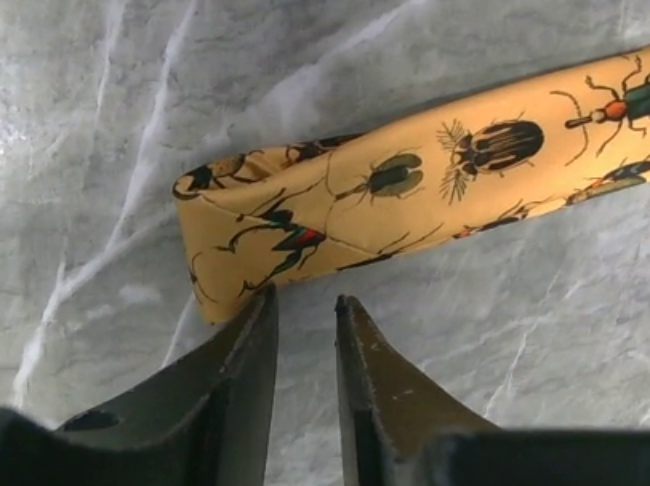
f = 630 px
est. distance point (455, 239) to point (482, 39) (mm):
48
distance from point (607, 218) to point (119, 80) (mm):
137
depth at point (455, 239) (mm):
154
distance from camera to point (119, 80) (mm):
124
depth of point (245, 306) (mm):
134
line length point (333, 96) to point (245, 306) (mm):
50
